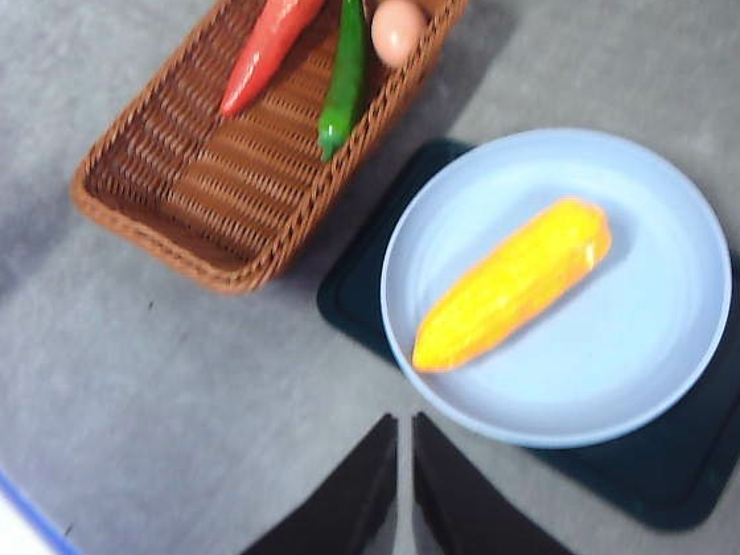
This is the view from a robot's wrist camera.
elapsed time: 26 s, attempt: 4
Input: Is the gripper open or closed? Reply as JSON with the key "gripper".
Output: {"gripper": "closed"}
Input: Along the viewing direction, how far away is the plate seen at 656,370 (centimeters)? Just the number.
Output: 32.6
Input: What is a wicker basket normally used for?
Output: It is normally used for holding or carrying things such as food.
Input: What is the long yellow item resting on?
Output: The long yellow item is resting on a light blue plate.
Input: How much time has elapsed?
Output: 26 seconds have elapsed.
